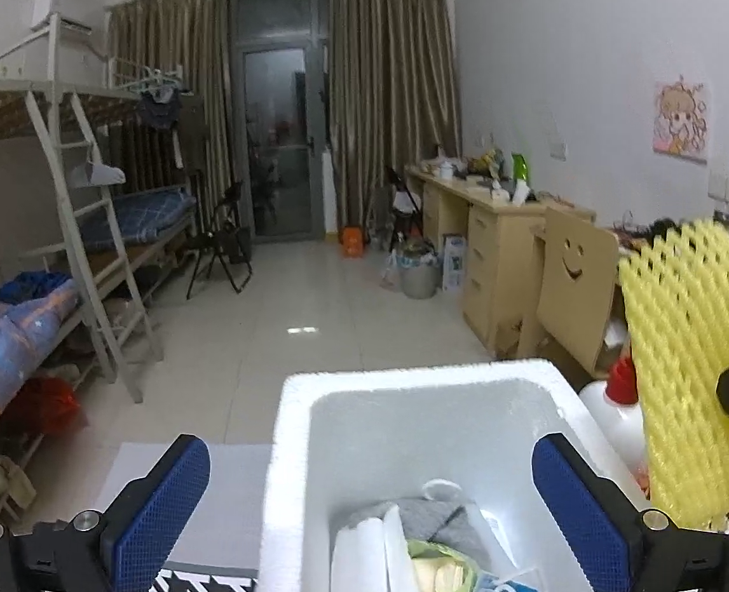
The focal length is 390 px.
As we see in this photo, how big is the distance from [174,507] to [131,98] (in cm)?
269.2

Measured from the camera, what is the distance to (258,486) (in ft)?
1.100

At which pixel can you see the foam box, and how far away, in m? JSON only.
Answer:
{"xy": [291, 491], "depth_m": 0.153}

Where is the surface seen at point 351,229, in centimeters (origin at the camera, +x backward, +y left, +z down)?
(-328.3, 10.7, -56.1)

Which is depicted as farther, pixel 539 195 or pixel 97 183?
pixel 539 195

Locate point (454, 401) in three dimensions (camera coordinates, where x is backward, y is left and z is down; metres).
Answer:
(-0.228, -0.055, 0.064)

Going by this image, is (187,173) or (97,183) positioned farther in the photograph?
(187,173)

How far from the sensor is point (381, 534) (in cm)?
22.1

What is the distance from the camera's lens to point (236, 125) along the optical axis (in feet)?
10.825

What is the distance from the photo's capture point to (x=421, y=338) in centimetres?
206.9

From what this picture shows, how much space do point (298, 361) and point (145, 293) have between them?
1.408 meters

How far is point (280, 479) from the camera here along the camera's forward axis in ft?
0.522

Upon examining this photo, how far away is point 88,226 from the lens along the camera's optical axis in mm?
2486

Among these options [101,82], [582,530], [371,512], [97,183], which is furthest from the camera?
[101,82]

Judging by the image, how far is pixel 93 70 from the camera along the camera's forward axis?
255.1 cm

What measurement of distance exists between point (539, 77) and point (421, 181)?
4.296ft

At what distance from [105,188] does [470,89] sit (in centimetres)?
293.1

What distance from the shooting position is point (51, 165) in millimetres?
1117
